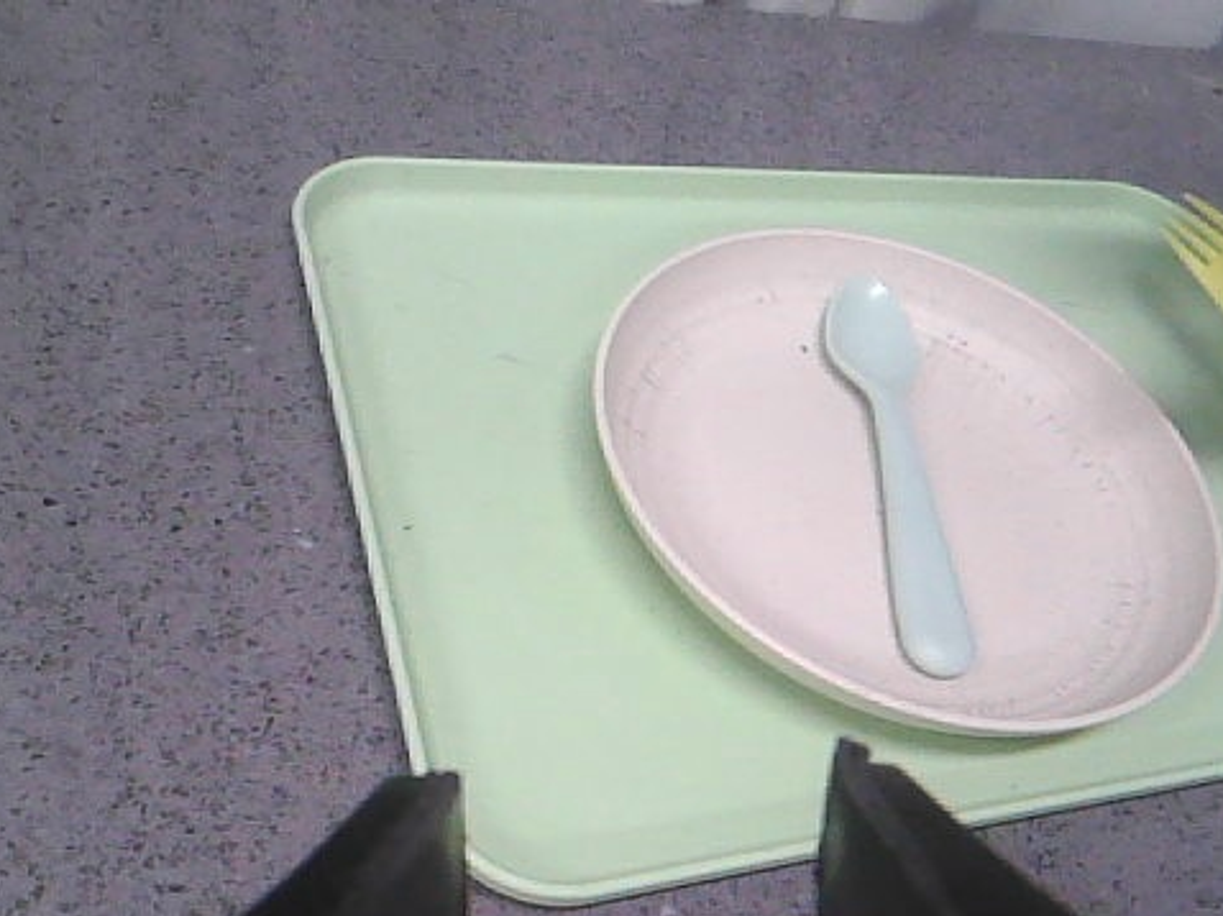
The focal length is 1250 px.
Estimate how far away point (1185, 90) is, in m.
0.656
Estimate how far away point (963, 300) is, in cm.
44.7
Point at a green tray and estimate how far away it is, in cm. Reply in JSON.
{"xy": [630, 756], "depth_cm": 32.0}
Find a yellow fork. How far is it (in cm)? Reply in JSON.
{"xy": [1221, 254], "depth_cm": 46.2}
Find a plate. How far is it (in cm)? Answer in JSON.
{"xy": [1080, 523], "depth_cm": 41.0}
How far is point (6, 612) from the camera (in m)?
0.303
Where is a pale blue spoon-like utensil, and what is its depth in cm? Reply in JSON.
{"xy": [871, 339], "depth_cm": 43.5}
